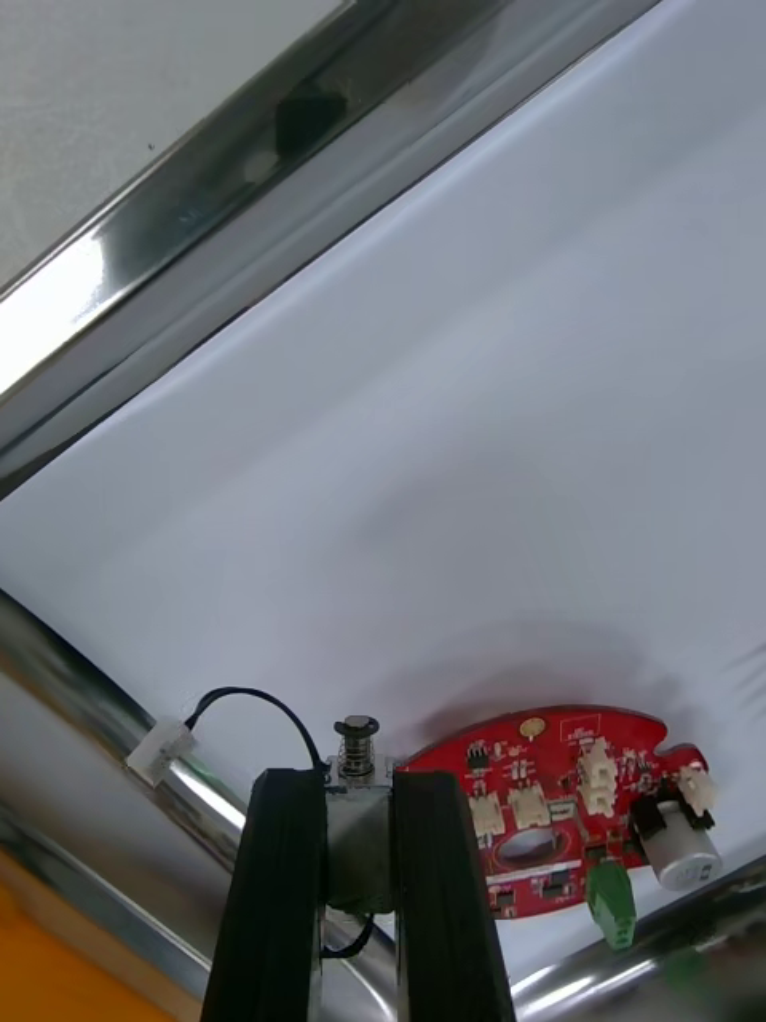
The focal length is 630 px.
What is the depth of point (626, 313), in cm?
12.4
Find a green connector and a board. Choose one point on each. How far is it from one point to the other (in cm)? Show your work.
Green connector: at (610, 896), depth ~ 17.0 cm
Board: at (501, 772), depth ~ 14.9 cm
Gap across the image ~ 5.6 cm
Depth gap = 17.0 - 14.9 = 2.1 cm
Total distance = sqrt(gap across the image**2 + depth gap**2) = sqrt(5.6**2 + 2.1**2) = 6.0 cm
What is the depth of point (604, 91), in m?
0.109
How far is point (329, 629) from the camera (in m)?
0.147
